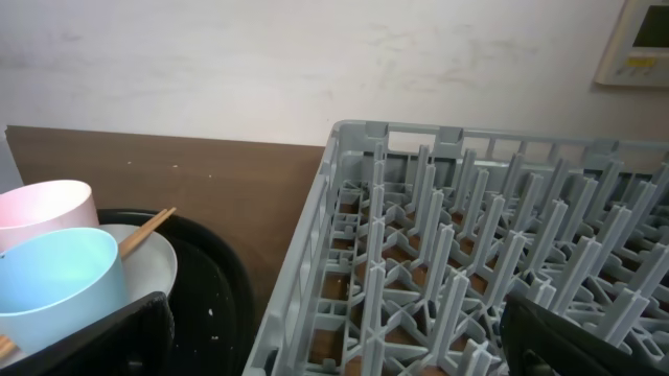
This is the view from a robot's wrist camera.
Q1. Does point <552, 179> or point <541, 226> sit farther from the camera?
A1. point <552, 179>

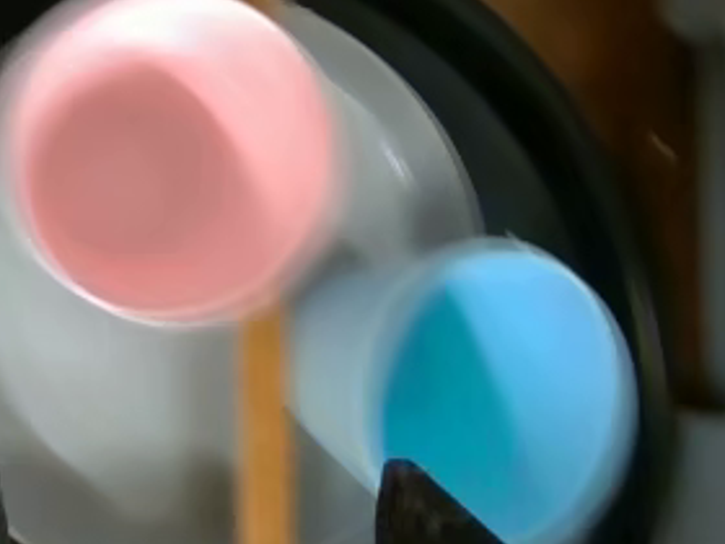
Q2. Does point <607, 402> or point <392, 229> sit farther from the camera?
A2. point <392, 229>

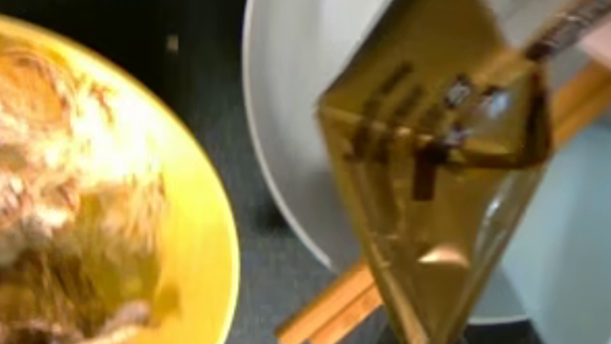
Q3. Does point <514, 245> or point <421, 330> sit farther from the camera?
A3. point <514, 245>

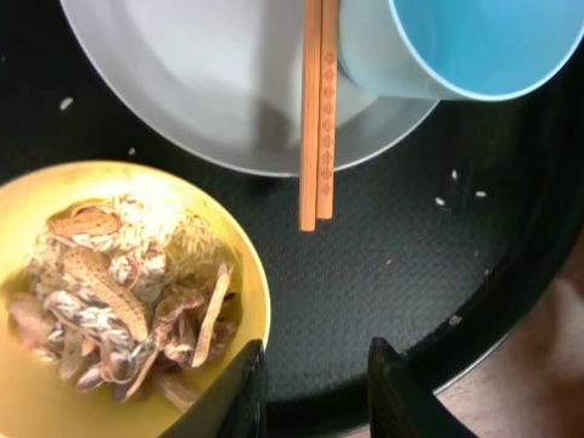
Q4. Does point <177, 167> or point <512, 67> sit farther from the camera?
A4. point <177, 167>

